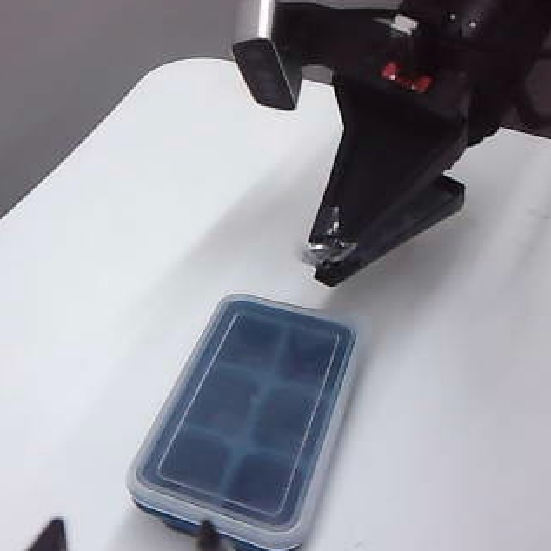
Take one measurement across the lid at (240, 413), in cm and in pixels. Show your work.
True size ≈ 6.7 cm
Opposite edges: (173, 390), (329, 445)
Apparent size = √((329 − 173)² + (445 − 390)²) = 165 px
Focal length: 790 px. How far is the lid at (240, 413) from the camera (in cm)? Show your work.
Distance from the camera = focal length × true size ÷ apparent size = 790 × 6.7 ÷ 165 = 32.1 cm
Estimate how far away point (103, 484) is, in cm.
32.6
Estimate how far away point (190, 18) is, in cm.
106.2
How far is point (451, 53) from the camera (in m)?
0.330
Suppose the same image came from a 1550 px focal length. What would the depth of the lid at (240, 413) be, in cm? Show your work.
Distance from the camera = focal length × true size ÷ apparent size = 1550 × 6.7 ÷ 165 = 62.9 cm
